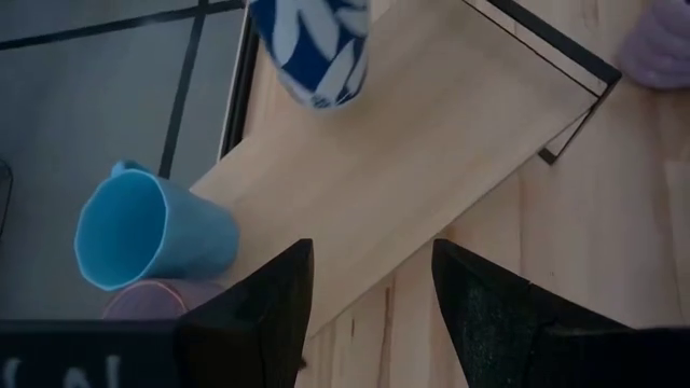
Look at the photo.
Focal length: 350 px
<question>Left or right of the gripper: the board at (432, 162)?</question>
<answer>Should be right.</answer>
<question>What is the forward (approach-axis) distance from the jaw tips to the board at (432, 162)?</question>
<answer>186 mm along the approach axis.</answer>
